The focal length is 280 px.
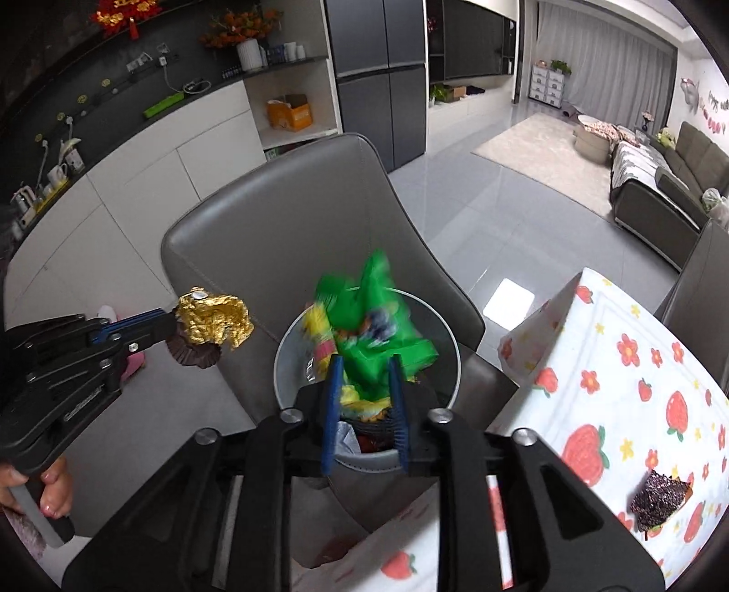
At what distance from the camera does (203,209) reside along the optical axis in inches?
12.44

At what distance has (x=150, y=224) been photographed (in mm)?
1076

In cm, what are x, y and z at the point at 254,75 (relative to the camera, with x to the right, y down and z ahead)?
(-54.7, -108.1, 100.6)

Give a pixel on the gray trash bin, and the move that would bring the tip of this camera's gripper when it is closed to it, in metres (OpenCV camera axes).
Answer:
[292, 360], offset (-0.098, 0.055, 0.235)

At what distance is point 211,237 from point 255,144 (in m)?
1.254

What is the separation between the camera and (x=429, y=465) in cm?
6.4

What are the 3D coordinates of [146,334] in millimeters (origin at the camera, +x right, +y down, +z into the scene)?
(-128, 25, 127)

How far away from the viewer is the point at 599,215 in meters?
1.514

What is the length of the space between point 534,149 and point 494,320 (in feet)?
7.051

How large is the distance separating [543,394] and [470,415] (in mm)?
297

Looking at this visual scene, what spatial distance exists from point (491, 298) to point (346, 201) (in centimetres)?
102.8

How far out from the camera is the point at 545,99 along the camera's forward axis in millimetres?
3482

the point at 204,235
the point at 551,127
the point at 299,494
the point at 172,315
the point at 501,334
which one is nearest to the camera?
the point at 172,315

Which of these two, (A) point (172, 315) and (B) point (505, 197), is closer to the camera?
(A) point (172, 315)

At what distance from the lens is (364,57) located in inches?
44.74

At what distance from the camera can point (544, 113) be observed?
306.6cm

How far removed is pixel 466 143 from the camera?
223.3 cm

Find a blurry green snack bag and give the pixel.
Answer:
(378, 328)

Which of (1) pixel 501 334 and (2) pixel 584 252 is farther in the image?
(2) pixel 584 252
